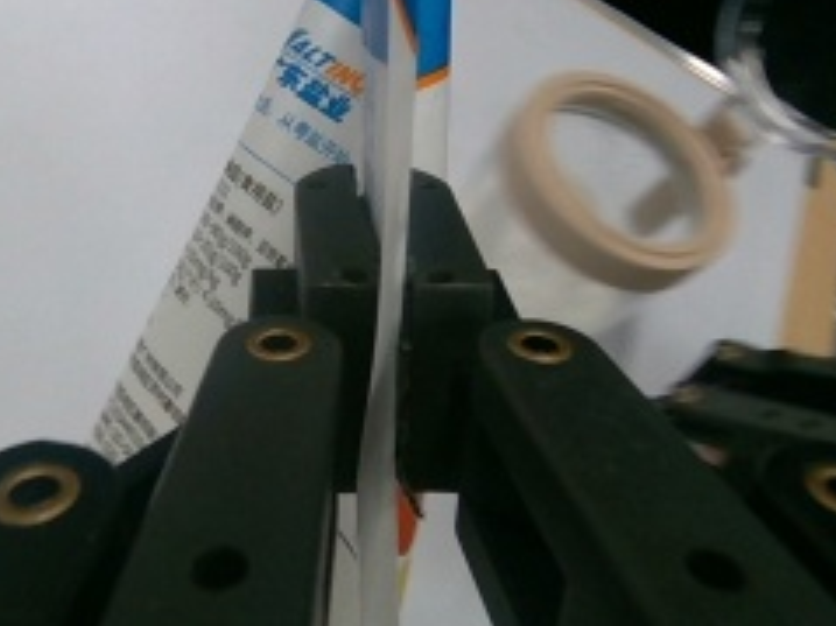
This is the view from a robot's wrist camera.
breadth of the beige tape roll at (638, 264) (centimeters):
7.4
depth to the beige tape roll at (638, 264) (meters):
0.230
